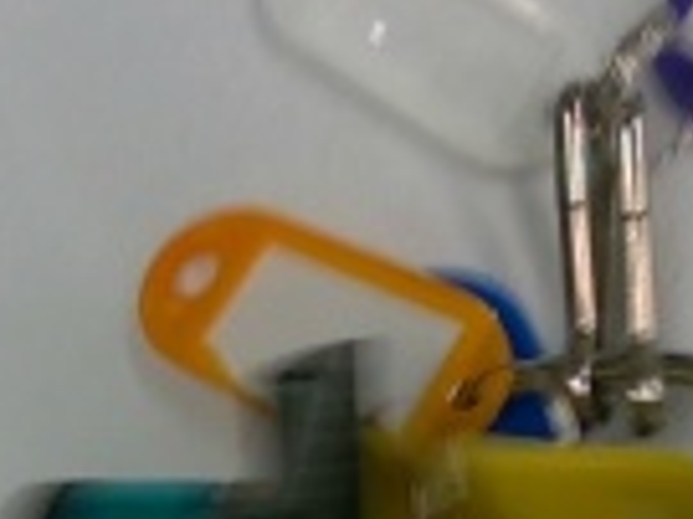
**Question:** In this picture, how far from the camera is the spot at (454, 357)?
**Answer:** roughly 5.0 inches

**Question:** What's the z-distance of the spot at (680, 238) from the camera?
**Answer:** roughly 5.1 inches

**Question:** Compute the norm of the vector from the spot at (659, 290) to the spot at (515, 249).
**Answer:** roughly 0.7 inches

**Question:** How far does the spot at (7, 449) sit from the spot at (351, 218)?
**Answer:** roughly 2.0 inches

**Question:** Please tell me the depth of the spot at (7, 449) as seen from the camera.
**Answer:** roughly 5.5 inches

